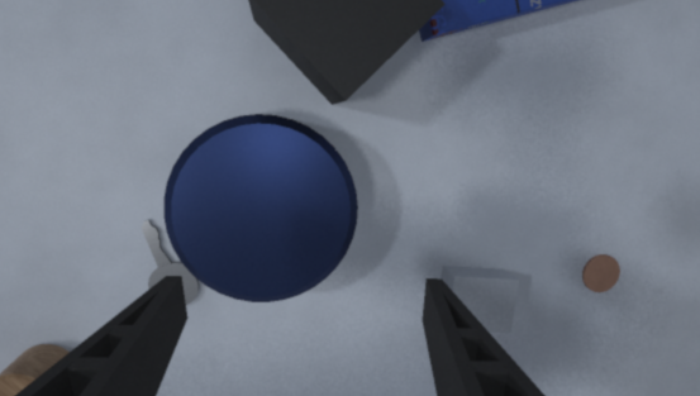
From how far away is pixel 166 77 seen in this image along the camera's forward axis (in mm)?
231

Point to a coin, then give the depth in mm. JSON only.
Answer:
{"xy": [600, 273], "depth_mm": 277}

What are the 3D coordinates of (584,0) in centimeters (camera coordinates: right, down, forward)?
(12.0, -10.0, 25.3)

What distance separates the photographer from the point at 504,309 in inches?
10.00

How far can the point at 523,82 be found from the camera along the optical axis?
10.06 inches

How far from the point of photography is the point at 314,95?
0.242 metres

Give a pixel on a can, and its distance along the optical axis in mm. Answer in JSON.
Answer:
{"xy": [260, 208], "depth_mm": 211}

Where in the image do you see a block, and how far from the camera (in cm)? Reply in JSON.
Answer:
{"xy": [342, 1], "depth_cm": 18.5}

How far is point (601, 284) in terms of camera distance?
0.279 m

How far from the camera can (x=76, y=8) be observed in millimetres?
221

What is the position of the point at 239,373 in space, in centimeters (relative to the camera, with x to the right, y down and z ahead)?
(-5.9, 9.5, 25.9)

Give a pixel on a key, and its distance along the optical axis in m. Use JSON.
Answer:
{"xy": [167, 265], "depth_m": 0.241}

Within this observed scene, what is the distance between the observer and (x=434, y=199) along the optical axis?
25.9 centimetres

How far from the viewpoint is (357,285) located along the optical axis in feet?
0.854
